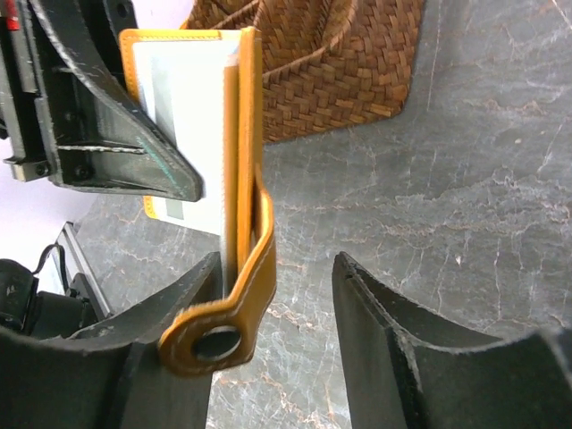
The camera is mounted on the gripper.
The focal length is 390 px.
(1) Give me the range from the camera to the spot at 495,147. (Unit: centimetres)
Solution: That's 22.6 cm.
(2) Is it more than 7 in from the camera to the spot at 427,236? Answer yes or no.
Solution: yes
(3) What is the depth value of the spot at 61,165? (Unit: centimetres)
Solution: Its depth is about 20.3 cm.
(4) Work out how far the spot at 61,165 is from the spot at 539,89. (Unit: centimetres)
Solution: Roughly 26.9 cm in a straight line.
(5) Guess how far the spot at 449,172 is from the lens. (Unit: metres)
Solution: About 0.240 m from the camera.
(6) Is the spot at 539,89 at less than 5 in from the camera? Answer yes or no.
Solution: no
